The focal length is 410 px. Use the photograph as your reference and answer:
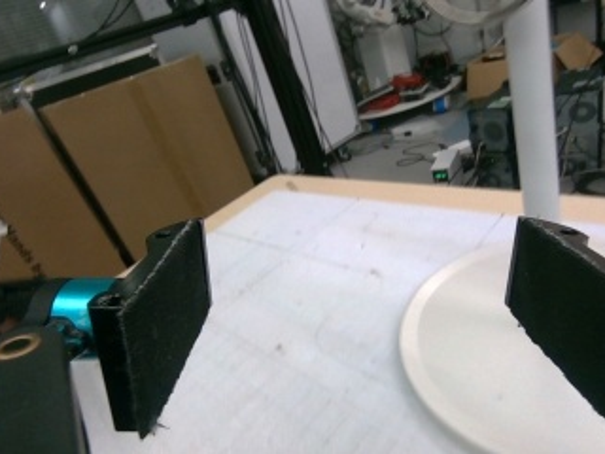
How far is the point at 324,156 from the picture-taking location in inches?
63.67

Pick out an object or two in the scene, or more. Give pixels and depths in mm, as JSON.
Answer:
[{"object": "pole", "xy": [539, 104], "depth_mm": 211}]

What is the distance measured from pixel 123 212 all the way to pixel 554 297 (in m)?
2.126

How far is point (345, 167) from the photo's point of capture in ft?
8.201

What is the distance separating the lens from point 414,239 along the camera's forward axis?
43.3 cm

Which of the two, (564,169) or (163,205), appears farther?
(163,205)

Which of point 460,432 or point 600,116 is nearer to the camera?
point 460,432

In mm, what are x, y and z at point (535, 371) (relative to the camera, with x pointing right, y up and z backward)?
(141, -87, -243)

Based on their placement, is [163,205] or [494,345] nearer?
[494,345]

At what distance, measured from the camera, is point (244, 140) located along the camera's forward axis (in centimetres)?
238.1

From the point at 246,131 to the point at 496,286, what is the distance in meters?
2.167

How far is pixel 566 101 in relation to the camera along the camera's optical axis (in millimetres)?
1454

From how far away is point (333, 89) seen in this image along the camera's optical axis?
2.695m

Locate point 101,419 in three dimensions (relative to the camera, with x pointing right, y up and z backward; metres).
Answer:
(-0.175, -0.167, -0.361)

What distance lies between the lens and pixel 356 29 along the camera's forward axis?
9.401ft

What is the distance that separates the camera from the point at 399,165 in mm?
2255

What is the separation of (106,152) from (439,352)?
195.9 centimetres

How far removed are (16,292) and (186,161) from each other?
73.62 inches
